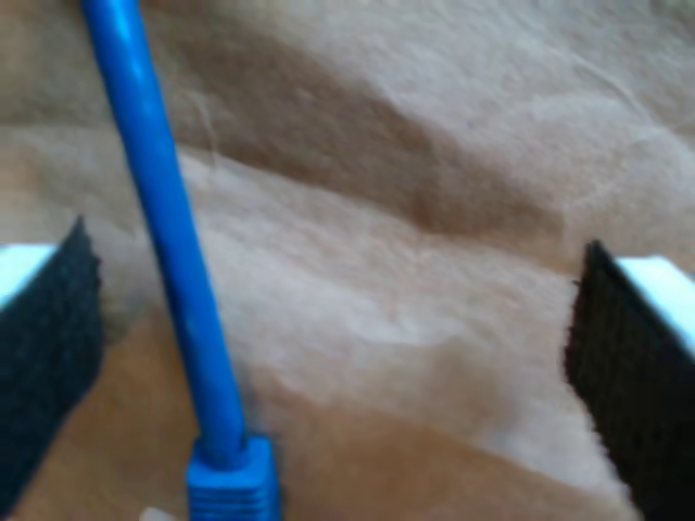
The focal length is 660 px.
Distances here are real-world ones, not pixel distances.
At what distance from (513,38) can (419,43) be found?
1.4 cm

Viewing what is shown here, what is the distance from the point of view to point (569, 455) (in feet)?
0.373

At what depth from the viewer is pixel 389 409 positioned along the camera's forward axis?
0.110 meters

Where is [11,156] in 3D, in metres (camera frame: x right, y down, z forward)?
(-0.053, -0.016, 0.103)

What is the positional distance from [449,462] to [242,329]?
42 millimetres

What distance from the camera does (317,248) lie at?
109 mm

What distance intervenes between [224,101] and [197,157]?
0.033 ft

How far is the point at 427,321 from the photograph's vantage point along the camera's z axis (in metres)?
0.110

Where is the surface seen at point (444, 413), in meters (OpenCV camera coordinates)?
(0.015, 0.026, 0.111)

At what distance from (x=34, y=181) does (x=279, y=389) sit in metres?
0.051

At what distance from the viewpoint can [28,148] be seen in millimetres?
102

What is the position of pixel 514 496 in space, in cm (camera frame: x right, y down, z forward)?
(2.7, 4.1, 11.4)

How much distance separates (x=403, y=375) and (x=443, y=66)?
0.049 m

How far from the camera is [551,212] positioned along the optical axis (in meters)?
0.106

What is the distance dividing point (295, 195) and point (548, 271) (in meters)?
0.044

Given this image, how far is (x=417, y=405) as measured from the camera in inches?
4.35

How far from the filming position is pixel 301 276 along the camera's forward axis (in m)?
0.109

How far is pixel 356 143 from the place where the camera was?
0.104m
